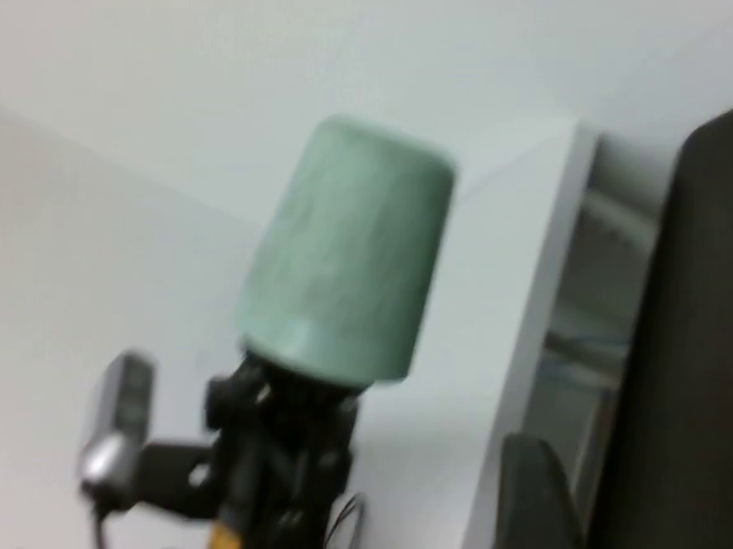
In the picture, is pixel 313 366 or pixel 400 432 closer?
pixel 313 366

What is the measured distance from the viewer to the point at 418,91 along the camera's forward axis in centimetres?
100.9

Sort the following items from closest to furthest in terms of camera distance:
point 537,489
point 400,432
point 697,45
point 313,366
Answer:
point 537,489 < point 313,366 < point 697,45 < point 400,432

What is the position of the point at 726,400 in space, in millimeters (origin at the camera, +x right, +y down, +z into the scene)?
(311, 109, 665)

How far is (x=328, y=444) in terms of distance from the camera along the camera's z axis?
13.78 inches

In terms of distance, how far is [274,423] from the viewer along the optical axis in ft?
1.149

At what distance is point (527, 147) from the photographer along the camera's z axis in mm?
1041

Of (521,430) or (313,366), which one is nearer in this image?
(313,366)

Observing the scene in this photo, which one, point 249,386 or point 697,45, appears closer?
point 249,386

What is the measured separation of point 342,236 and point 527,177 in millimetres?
789

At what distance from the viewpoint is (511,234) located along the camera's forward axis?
1005mm

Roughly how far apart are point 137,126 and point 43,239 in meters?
0.299

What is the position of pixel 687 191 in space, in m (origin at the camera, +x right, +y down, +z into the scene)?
(0.345, -0.089, 0.825)

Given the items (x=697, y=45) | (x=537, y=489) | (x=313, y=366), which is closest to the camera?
(x=537, y=489)

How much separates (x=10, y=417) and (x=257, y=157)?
2.060ft

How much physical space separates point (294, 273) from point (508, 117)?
30.31 inches

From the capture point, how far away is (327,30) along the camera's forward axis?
0.953 m

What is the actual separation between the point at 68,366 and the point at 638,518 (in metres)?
1.067

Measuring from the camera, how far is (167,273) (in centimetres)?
154.3

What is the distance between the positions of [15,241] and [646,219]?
112.6 cm

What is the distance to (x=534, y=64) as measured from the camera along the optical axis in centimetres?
88.1

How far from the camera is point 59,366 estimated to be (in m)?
1.404

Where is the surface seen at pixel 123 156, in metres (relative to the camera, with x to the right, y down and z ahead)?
(-0.490, -0.239, 1.541)
